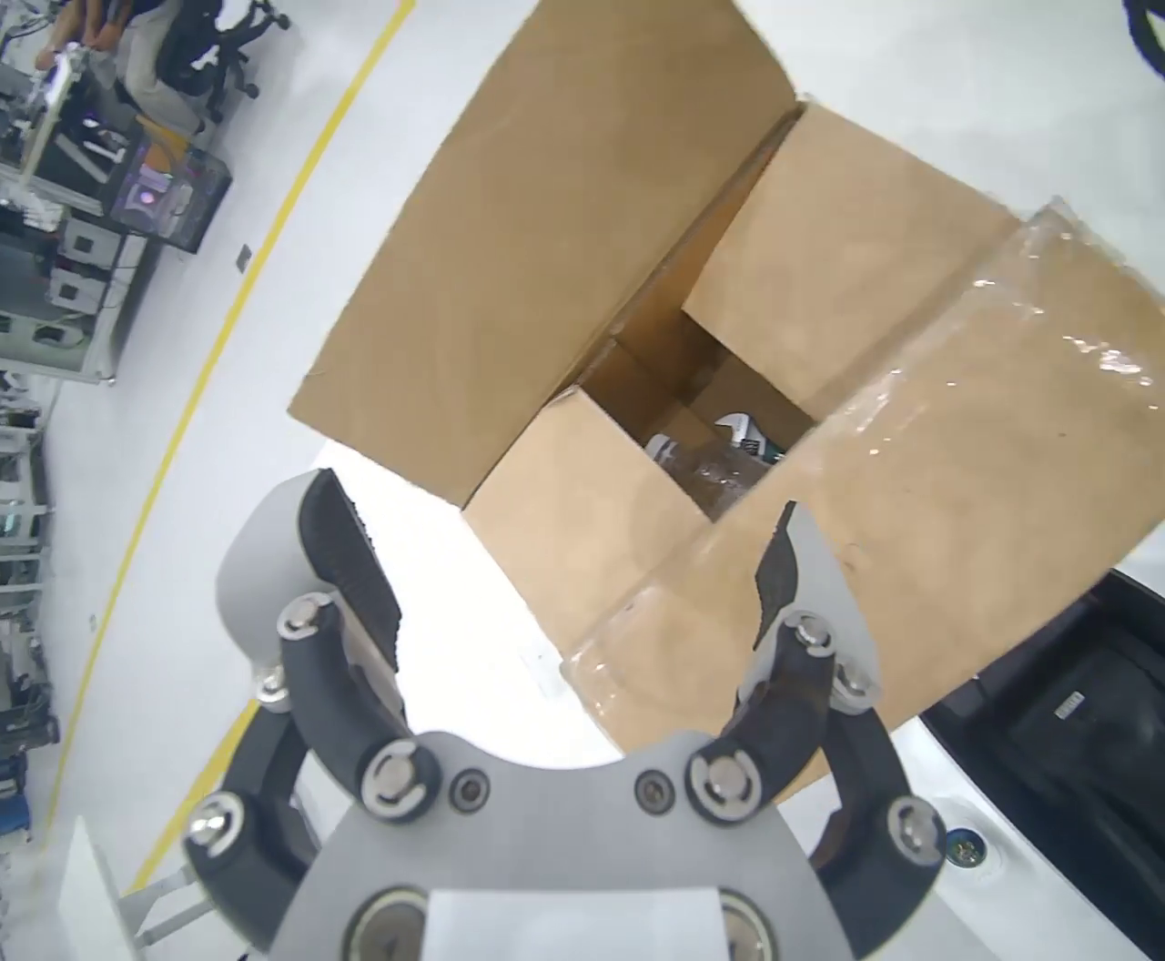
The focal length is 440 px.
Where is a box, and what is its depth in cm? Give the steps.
Pixel: (637, 241)
Edges: (575, 688), (912, 157)
Apparent size = sqrt((912 - 575)^2 + (688 - 157)^2) = 629 px
True size ≈ 31.7 cm
Depth = focal length * true size / apparent size = 440 * 31.7 / 629 = 22.2 cm
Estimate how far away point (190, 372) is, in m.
2.14
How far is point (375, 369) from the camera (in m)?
0.23
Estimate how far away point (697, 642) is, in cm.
21.3
